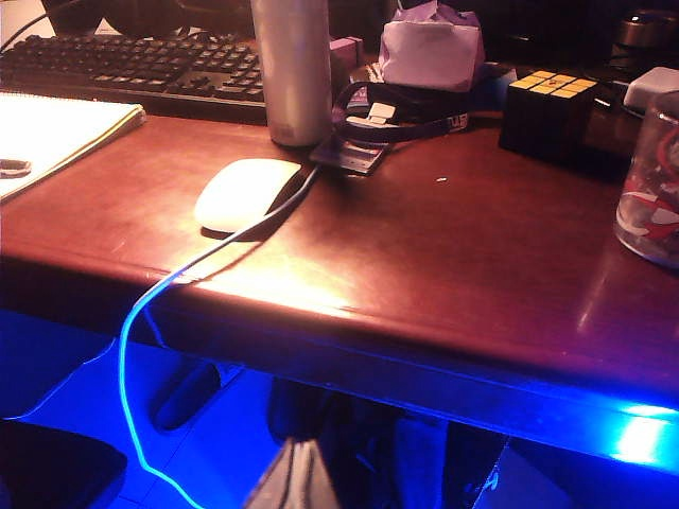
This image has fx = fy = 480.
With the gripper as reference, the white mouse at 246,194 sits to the left.
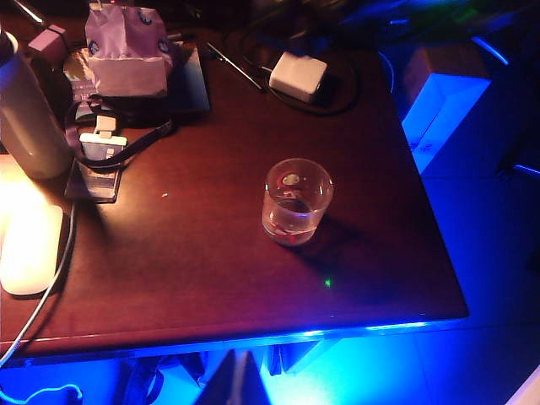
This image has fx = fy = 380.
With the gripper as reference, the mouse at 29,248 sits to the left.
